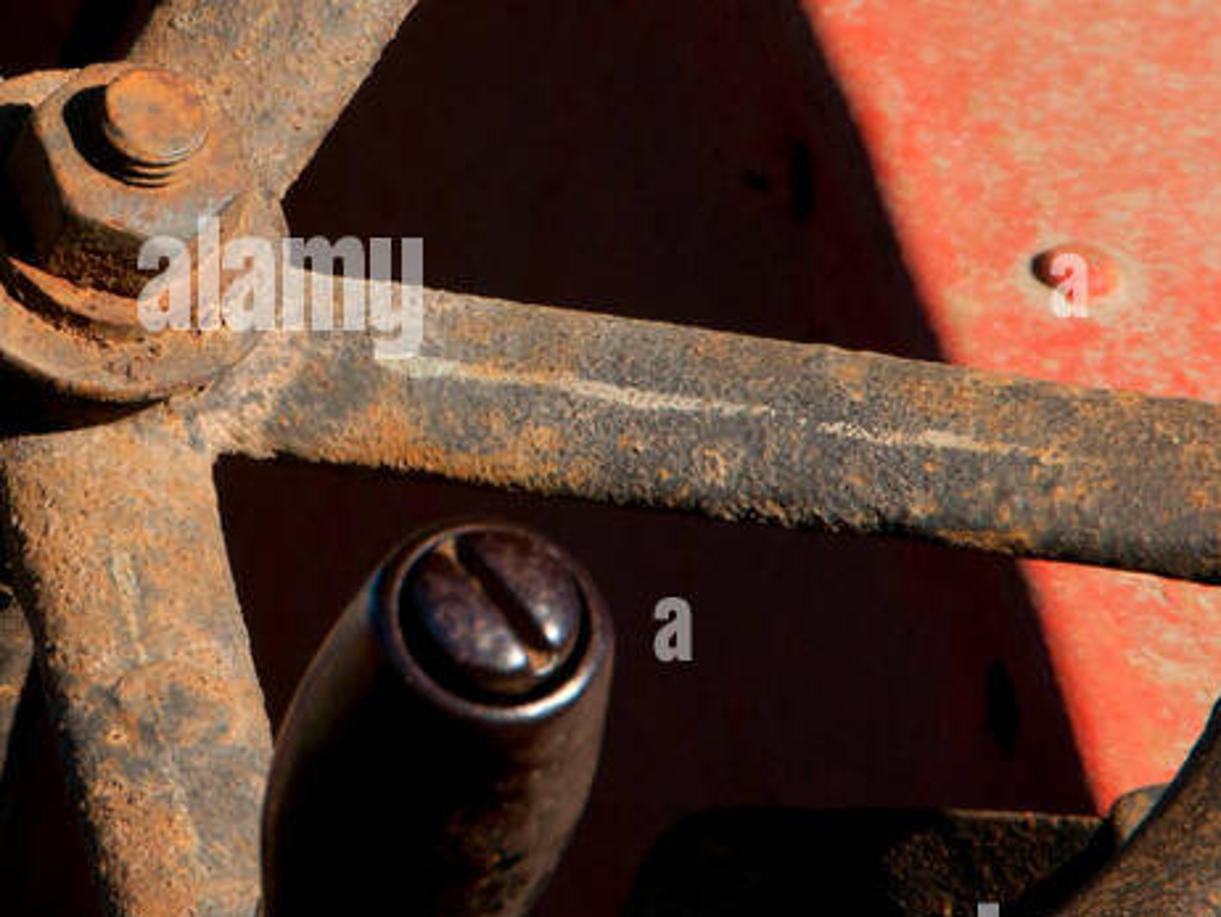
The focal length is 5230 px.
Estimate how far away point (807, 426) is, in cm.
77.2
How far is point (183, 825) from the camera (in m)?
0.730
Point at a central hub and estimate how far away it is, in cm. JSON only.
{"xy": [88, 228], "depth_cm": 73.9}
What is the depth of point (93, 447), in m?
0.764
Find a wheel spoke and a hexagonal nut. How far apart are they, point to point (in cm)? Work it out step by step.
Wheel spoke: at (759, 432), depth: about 77.2 cm
Hexagonal nut: at (99, 199), depth: about 73.8 cm
Difference across the image: about 10.2 cm
Depth difference = 77.2 - 73.8 = 3.4 cm
Total distance = sqrt(difference across the image^2 + depth difference^2) = sqrt(10.2^2 + 3.4^2) = 10.8 cm
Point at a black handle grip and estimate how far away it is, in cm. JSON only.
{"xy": [405, 836], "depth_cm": 62.3}
